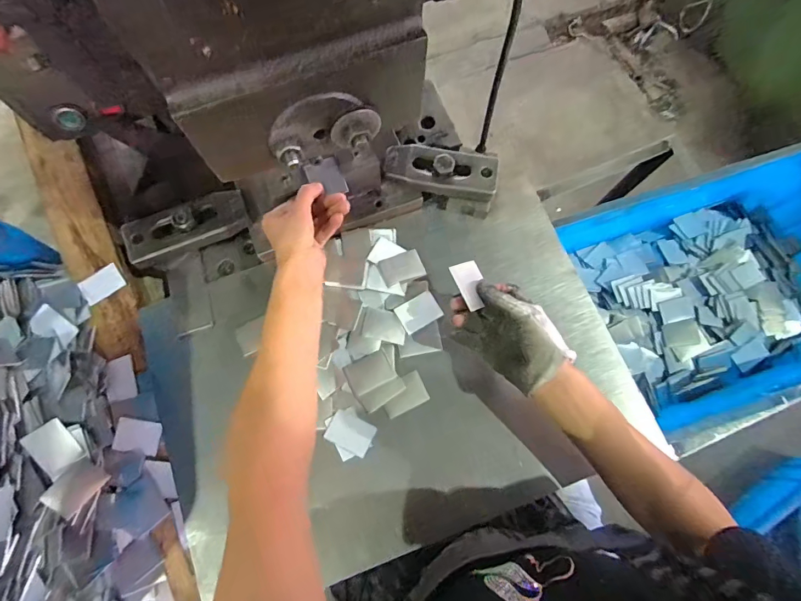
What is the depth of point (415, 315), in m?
0.492
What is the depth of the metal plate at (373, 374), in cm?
47.4
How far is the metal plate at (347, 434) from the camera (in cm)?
46.0
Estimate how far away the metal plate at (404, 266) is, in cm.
50.7
